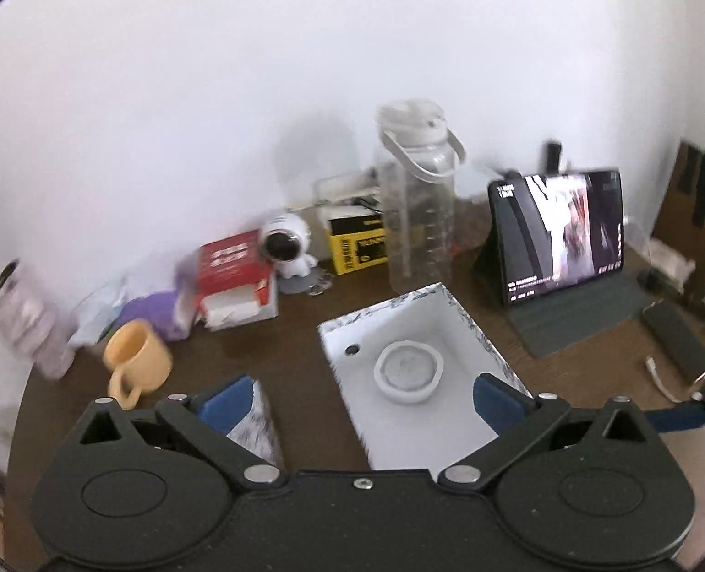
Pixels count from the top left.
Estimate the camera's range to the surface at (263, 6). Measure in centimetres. 35.5 cm
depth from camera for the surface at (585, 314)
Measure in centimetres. 43.7 cm
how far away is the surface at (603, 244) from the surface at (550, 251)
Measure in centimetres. 12.7 cm
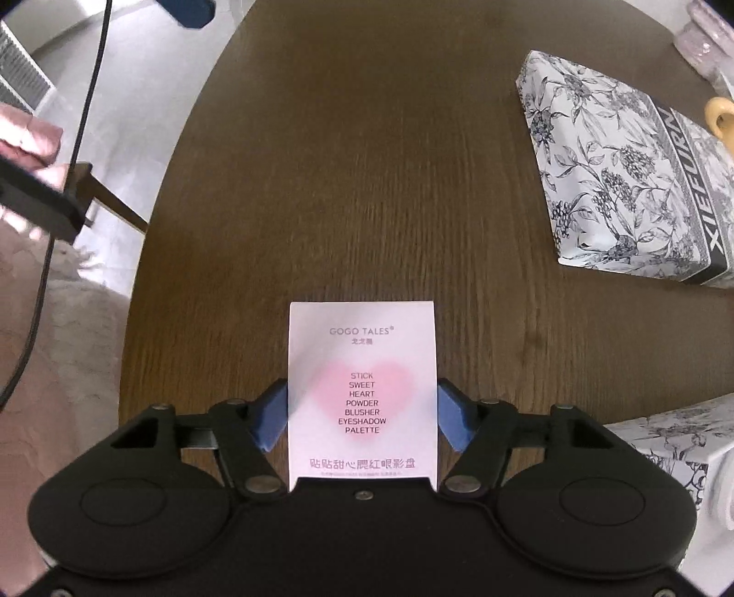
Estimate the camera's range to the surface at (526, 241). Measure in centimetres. 18.1 cm
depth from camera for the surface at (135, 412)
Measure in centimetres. 15.8 cm
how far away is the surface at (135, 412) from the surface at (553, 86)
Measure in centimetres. 32.9 cm
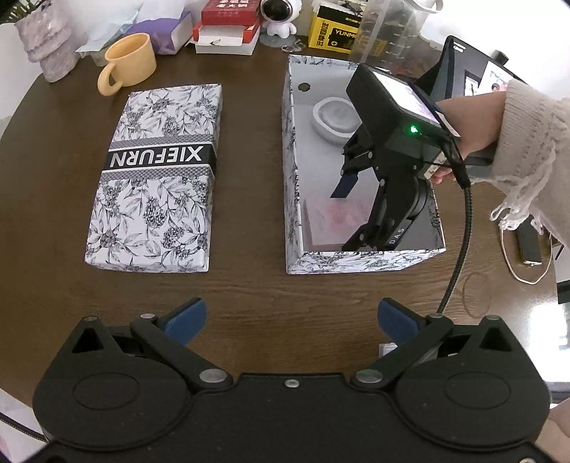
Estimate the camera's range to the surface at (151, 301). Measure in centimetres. 28.1 cm
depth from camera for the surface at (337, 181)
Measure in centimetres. 35.5 cm
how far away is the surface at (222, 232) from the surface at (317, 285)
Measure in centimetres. 13.1 cm
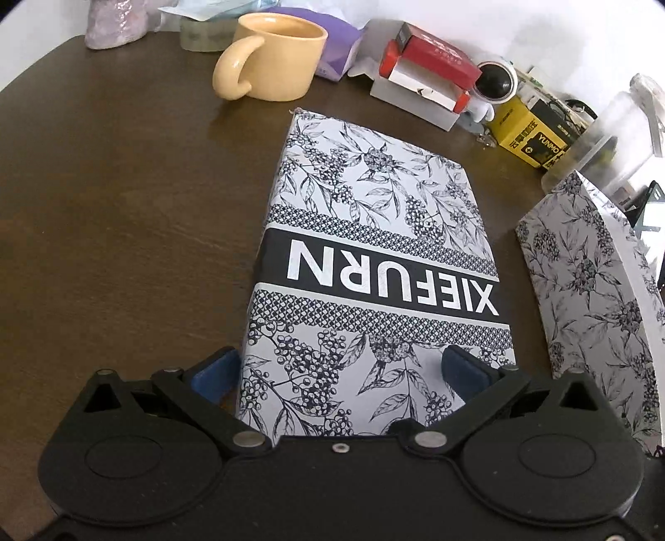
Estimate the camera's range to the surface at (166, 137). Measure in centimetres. 20.6 cm
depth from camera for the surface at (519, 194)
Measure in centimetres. 35.6 cm
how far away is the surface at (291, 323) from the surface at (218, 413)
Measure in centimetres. 6.5 cm
